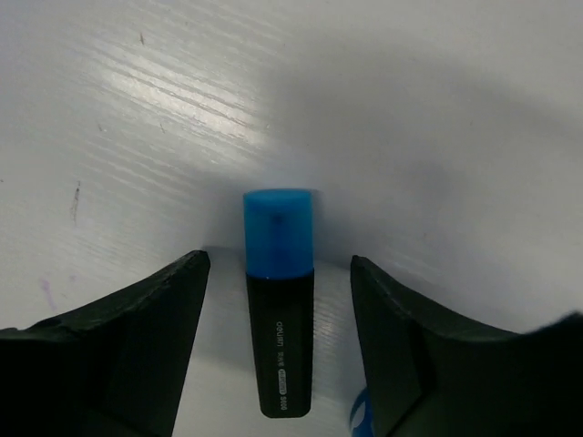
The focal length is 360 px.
The picture puts the blue-capped highlighter seen at (280, 319) at a depth of 14.3 cm.
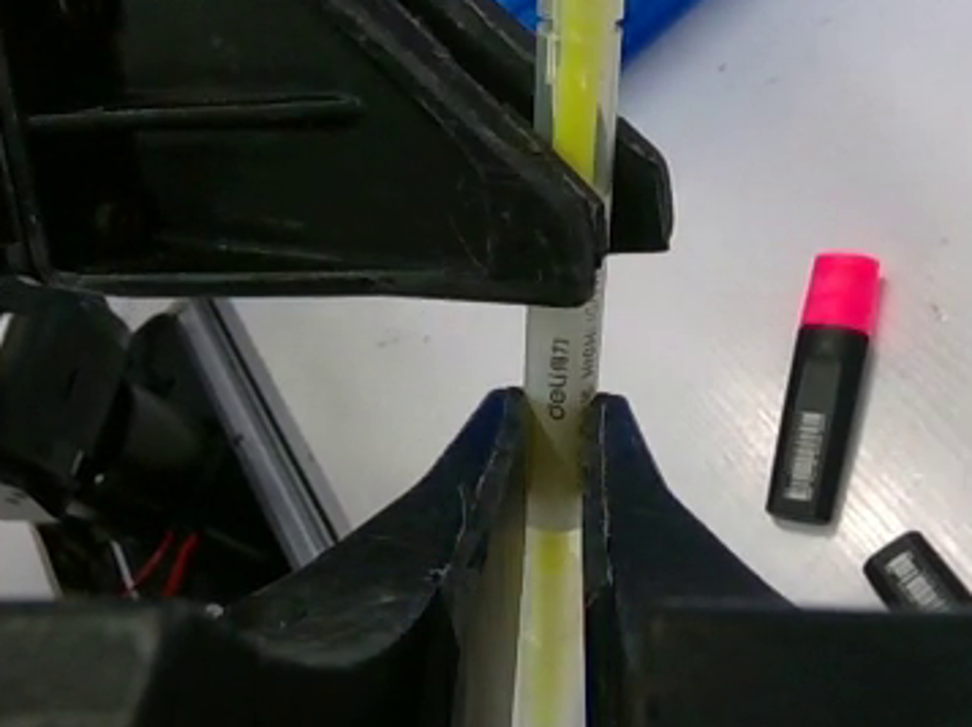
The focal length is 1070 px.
The picture puts the pink-capped highlighter seen at (823, 388) at a depth of 39.1 cm.
